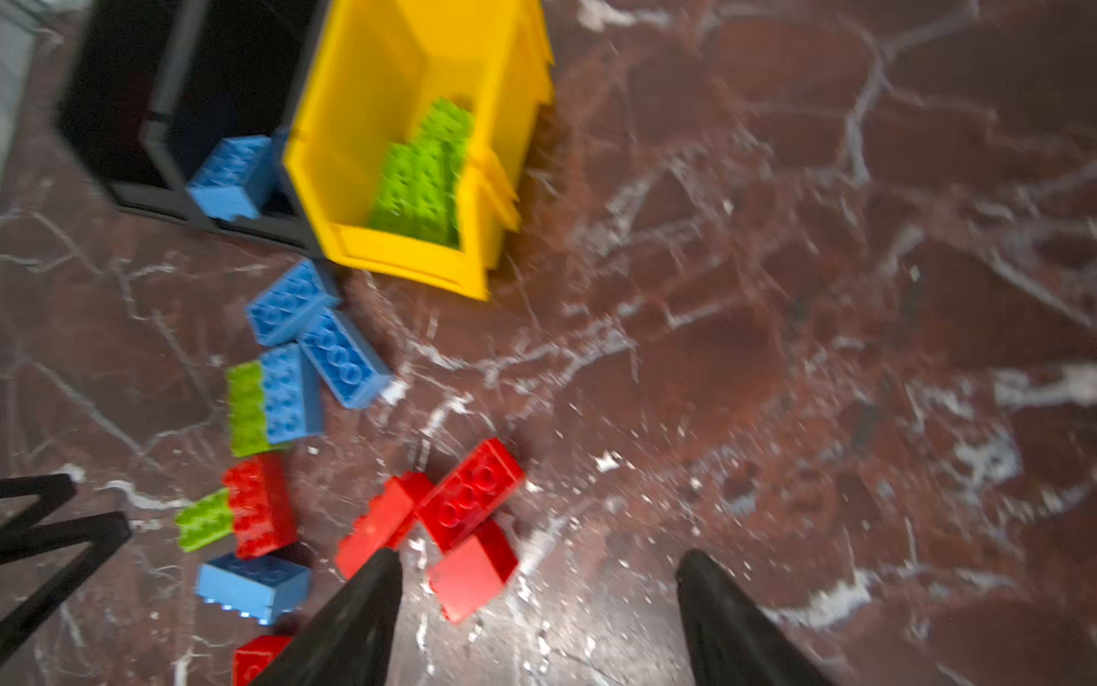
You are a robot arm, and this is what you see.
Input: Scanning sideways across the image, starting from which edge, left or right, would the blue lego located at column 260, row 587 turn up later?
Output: Right
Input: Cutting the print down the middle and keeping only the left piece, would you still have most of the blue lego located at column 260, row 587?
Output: Yes
